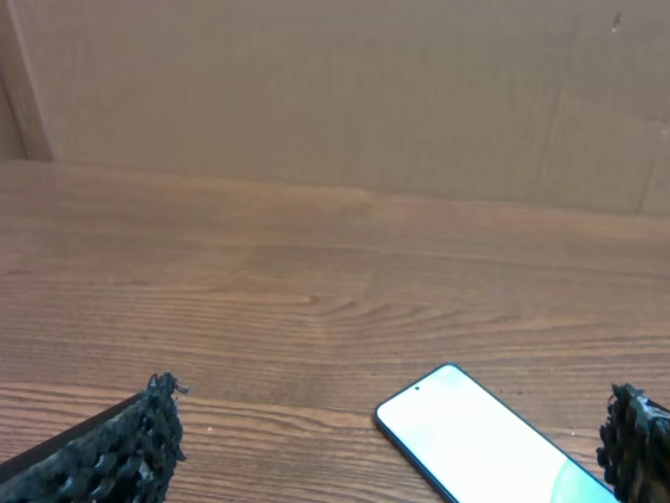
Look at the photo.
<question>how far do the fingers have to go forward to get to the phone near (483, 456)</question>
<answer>12.1cm.</answer>
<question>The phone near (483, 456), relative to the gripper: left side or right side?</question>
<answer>Right.</answer>
